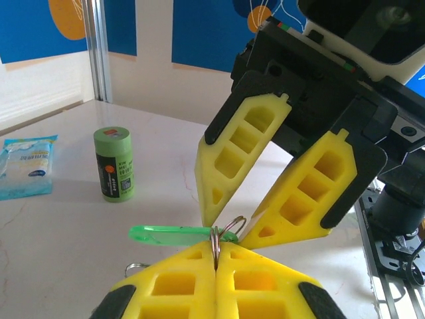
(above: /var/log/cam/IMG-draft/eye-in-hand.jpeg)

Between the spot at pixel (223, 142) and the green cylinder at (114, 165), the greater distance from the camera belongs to the green cylinder at (114, 165).
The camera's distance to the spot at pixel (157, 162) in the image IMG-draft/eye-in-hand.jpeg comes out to 51.1 cm.
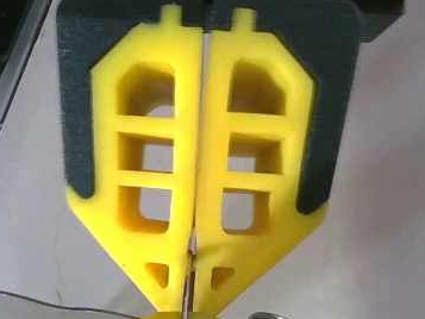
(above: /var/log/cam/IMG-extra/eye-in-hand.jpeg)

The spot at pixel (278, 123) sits 9.0 cm from the camera.
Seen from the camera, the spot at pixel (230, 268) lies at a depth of 9.8 cm.
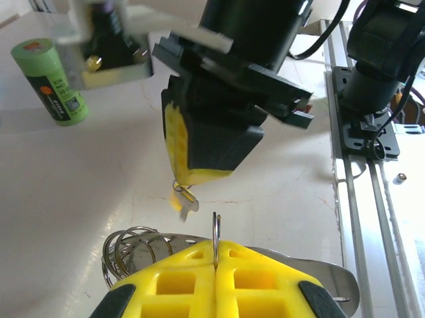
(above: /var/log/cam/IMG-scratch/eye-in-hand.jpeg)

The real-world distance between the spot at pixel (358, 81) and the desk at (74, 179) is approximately 39.0 cm.
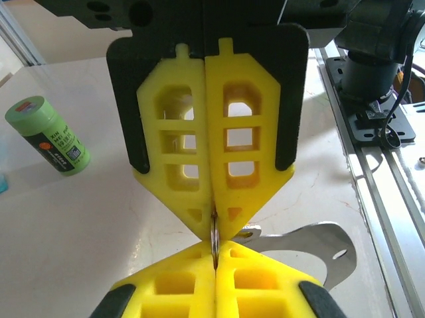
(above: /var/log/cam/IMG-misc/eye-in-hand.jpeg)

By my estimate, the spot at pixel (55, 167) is 36.6 cm from the camera.
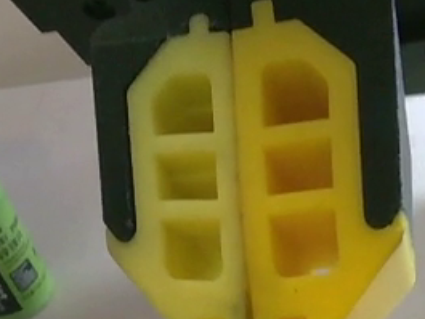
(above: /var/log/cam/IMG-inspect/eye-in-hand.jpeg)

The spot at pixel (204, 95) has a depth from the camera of 10.9 cm.
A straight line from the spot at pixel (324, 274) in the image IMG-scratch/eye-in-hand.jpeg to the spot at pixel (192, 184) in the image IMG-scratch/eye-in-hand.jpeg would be 15.1 cm long.
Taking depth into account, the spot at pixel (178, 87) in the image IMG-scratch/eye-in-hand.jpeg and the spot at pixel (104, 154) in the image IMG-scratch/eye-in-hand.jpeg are 21.7 cm apart.
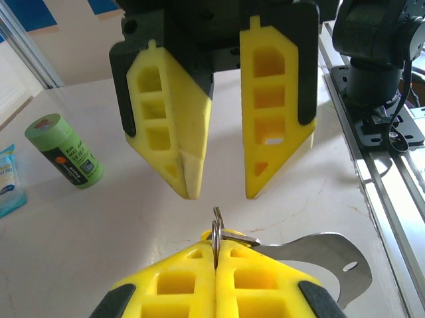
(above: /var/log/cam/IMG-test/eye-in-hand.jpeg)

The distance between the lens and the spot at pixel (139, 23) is 10.6 cm.
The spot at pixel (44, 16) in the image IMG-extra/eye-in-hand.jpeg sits 34.9 cm from the camera.
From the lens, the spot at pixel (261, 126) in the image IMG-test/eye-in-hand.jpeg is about 9.7 cm away.
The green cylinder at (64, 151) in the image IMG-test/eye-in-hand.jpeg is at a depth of 34.4 cm.
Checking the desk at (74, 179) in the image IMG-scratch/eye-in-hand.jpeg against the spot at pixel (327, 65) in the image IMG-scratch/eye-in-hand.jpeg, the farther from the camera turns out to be the spot at pixel (327, 65) in the image IMG-scratch/eye-in-hand.jpeg.
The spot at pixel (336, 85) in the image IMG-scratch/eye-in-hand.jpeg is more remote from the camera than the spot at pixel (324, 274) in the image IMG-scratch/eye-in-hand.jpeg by 18.7 cm.
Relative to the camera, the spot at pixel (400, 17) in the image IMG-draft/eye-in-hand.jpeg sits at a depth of 8.0 cm.
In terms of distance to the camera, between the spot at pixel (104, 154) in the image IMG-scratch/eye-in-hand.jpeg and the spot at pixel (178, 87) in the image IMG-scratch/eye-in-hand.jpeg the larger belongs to the spot at pixel (104, 154) in the image IMG-scratch/eye-in-hand.jpeg.
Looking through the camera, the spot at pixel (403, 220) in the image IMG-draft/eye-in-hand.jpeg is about 37.5 cm away.
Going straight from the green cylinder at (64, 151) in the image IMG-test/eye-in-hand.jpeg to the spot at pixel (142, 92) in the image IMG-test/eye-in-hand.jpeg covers 29.2 cm.
